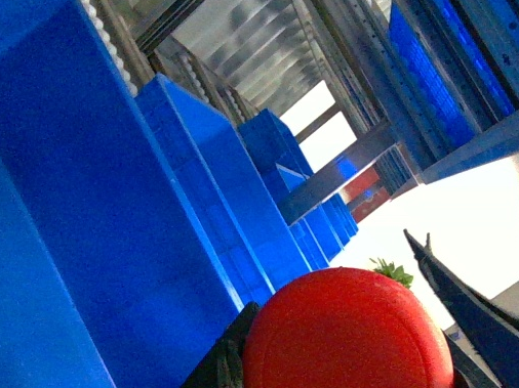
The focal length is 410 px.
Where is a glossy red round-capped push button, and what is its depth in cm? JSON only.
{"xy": [347, 370], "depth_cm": 7.2}
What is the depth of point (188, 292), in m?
0.406
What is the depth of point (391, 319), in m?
0.073
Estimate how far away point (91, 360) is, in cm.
40.0
